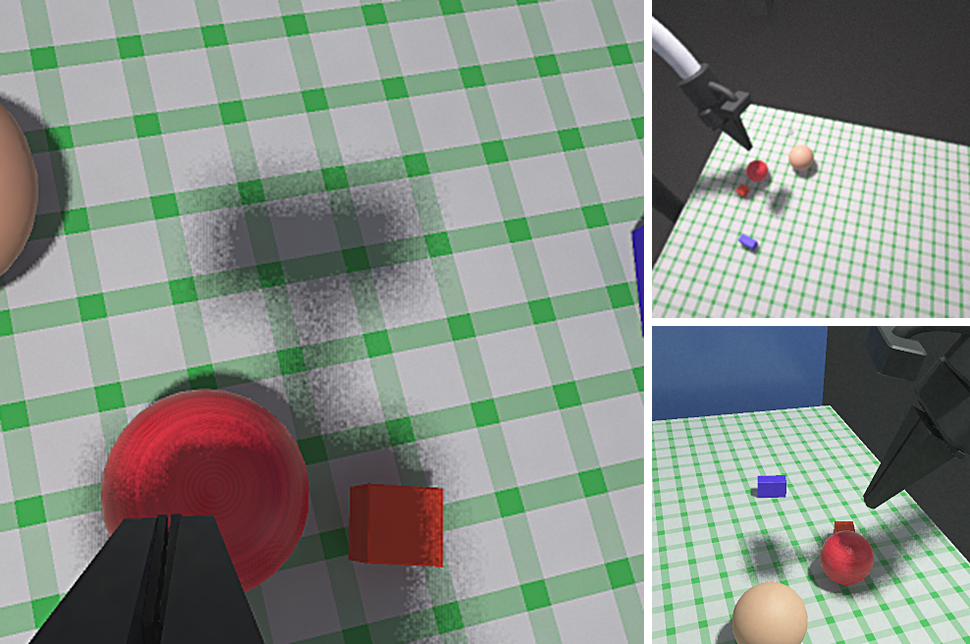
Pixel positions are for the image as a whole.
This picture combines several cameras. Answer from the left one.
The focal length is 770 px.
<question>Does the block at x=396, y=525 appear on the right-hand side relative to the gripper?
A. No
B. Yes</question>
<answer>B.</answer>
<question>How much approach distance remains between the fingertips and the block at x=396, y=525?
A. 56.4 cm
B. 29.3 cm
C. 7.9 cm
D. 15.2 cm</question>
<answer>C.</answer>
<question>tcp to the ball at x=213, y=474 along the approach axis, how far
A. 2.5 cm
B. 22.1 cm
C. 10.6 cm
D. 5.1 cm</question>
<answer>D.</answer>
